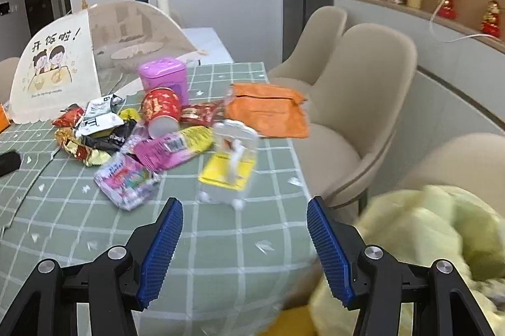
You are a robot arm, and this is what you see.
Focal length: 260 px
<question>If a tape measure were stretched from the orange pouch to the pink wrapper, which way would it unroll in the image, left or right?
[1] right [2] left</question>
<answer>2</answer>
<question>Scanning the image like a line of English text, which would you come to first, the pink wrapper or the orange pouch?
[1] the pink wrapper [2] the orange pouch</question>
<answer>1</answer>
